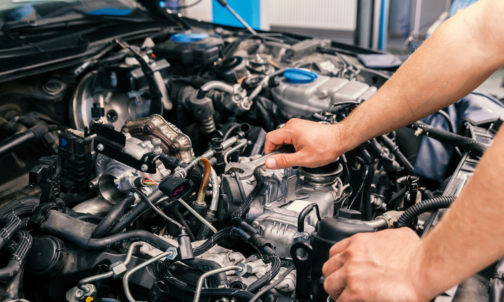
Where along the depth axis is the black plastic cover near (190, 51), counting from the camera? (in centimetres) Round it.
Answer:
128 centimetres.
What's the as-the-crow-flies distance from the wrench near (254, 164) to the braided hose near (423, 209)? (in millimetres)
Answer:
278 millimetres.
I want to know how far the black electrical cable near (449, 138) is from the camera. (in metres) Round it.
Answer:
1.01 metres.
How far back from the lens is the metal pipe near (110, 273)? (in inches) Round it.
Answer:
29 inches.
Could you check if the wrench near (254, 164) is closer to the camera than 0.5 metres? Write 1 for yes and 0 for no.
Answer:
0
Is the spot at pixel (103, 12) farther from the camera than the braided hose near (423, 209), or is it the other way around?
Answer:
The spot at pixel (103, 12).
